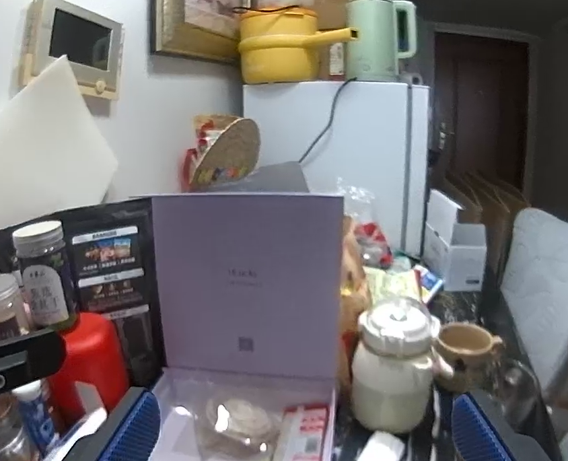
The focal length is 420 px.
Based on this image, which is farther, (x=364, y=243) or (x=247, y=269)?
(x=364, y=243)

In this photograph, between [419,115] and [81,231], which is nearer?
[81,231]

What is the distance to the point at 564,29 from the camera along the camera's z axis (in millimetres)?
2343

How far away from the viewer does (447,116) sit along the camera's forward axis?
11.717ft

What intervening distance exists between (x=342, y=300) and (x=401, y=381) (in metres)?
0.12

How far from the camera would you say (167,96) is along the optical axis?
91.9 cm

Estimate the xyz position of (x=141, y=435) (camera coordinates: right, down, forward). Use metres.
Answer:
(-0.039, 0.054, 0.097)

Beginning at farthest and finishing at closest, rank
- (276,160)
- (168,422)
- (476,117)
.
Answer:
(476,117)
(276,160)
(168,422)

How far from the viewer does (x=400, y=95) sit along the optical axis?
102.0 centimetres

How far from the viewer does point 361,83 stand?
1.04 m

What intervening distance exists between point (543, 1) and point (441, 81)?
145.4 cm

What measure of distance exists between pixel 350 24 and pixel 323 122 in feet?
0.99

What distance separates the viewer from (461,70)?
3.41m

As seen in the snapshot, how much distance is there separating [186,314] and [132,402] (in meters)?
0.41

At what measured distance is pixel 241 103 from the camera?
4.326ft

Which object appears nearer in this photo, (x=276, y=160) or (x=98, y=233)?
(x=98, y=233)

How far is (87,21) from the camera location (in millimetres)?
597

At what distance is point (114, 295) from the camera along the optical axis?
1.615ft

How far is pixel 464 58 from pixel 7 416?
403.5 cm

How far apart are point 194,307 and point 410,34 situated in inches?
37.06

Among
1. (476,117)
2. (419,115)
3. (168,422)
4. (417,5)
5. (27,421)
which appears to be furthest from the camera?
(476,117)

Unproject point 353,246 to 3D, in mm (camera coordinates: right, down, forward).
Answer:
(78, 18, 462)

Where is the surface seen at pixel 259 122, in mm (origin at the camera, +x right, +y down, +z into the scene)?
(-70, -304, 1141)
